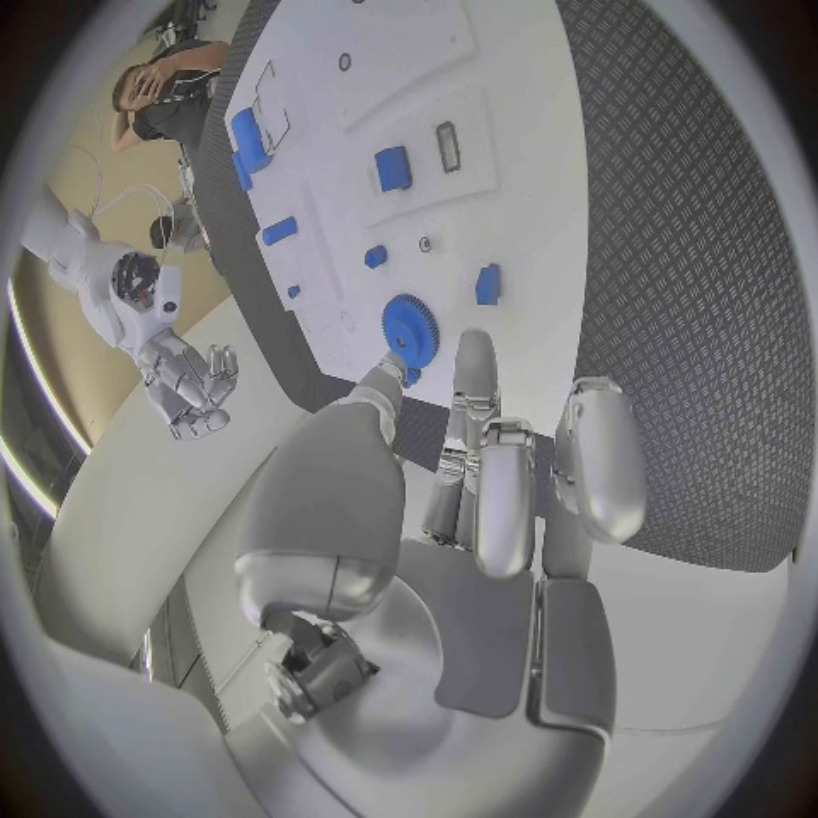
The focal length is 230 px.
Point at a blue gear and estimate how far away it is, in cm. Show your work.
Location: (409, 328)
Edges: (387, 304), (434, 355)
Apparent span = sqrt((434 - 387)**2 + (355 - 304)**2) = 69 px
Real span ~ 5.9 cm
Depth = focal length * real span / apparent span = 230 * 5.9 / 69 = 19.7 cm
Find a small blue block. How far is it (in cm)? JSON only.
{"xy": [285, 229], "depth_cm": 19.1}
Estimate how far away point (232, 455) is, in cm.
110.8
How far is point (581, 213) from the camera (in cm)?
9.0
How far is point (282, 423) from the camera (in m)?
1.389
